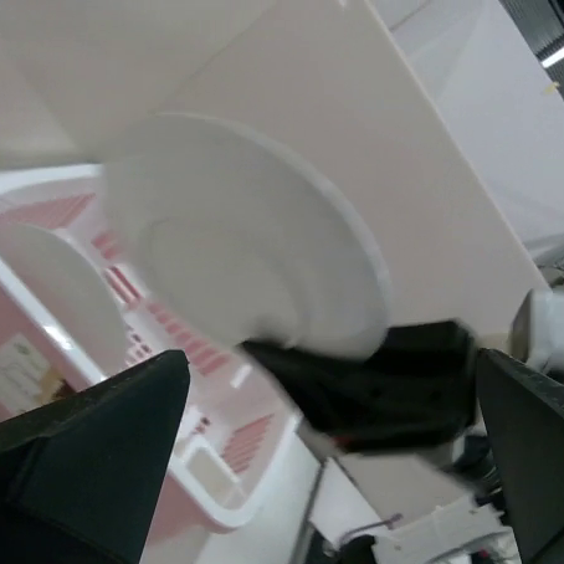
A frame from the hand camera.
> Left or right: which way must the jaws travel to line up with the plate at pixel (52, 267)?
left
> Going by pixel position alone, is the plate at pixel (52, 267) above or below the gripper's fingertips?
above
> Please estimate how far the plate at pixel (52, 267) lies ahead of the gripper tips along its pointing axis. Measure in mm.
218 mm
